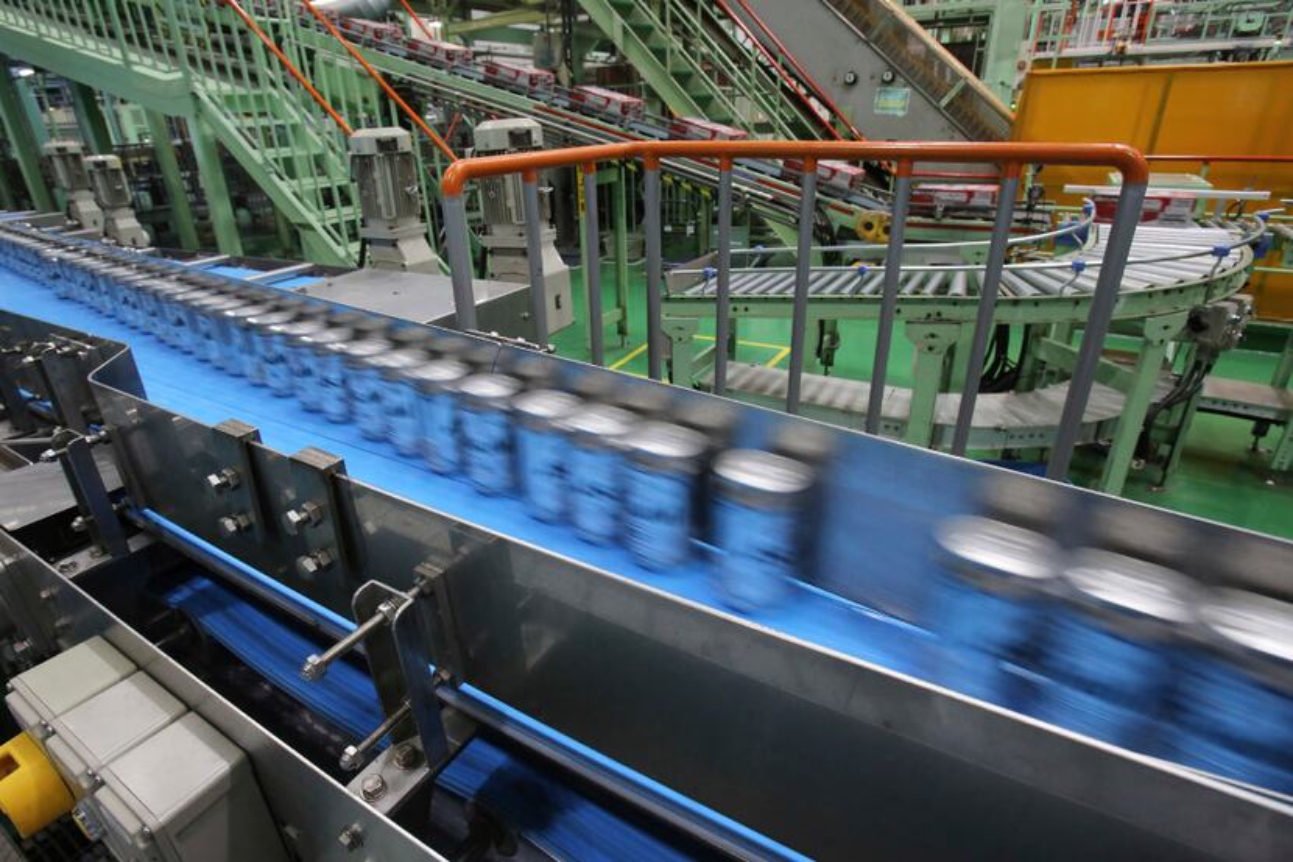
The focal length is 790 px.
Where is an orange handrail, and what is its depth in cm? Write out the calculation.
Position in the image: (803, 153)
Endpoints: (447, 172), (1139, 153)
Span in pixels = √((1139 - 447)² + (172 - 153)²) = 692 px
Actual span ≈ 165.1 cm
Depth = focal length · actual span / span in pixels = 790 · 165.1 / 692 = 188.5 cm
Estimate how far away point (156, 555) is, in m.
1.632
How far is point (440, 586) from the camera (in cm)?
111.1
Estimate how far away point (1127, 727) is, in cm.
101.7
